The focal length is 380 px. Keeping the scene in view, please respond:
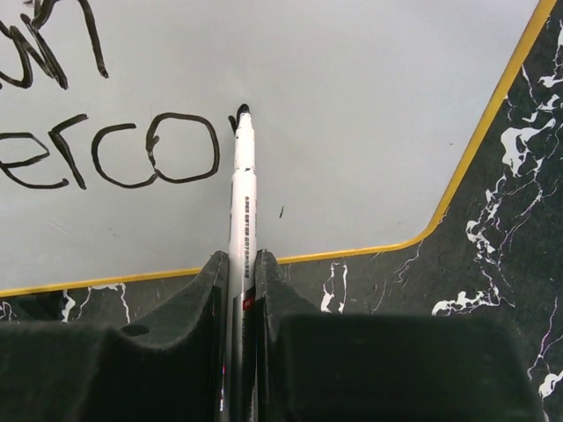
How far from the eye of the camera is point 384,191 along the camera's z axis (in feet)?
0.73

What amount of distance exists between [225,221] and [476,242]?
208 millimetres

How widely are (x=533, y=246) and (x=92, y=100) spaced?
0.33 m

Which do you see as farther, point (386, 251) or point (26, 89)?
point (386, 251)

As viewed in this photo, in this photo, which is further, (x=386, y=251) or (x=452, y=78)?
(x=386, y=251)

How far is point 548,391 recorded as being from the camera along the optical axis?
0.31 metres

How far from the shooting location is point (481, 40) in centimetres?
15.8

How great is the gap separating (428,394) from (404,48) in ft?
0.50

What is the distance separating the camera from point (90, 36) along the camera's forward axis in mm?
131

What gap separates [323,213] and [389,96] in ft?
0.27

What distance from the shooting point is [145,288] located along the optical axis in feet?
0.92

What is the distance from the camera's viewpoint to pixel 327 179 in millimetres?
207

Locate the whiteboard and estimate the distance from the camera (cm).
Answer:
[382, 97], 17.1 cm

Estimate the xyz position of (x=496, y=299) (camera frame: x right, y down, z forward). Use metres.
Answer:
(0.171, 0.071, 0.310)

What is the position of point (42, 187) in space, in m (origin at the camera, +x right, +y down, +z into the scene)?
(-0.117, -0.011, 0.181)

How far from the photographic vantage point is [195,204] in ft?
0.68

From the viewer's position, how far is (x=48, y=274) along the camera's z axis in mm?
237

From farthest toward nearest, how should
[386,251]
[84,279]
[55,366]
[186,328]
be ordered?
1. [386,251]
2. [84,279]
3. [186,328]
4. [55,366]
